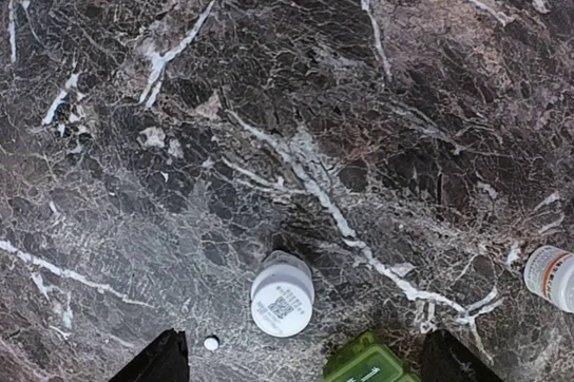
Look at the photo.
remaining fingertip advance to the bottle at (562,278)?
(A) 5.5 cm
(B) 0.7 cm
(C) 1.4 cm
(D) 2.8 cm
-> A
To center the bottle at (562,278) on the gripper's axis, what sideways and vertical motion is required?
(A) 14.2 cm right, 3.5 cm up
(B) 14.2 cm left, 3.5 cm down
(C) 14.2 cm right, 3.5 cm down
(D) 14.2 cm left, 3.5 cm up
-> C
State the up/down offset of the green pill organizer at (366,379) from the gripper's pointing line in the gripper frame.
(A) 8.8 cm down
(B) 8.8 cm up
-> A
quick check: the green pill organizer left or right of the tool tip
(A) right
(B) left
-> A
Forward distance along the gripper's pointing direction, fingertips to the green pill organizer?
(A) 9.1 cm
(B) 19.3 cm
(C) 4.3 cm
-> C
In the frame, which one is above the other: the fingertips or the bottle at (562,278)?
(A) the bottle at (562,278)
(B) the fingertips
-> A
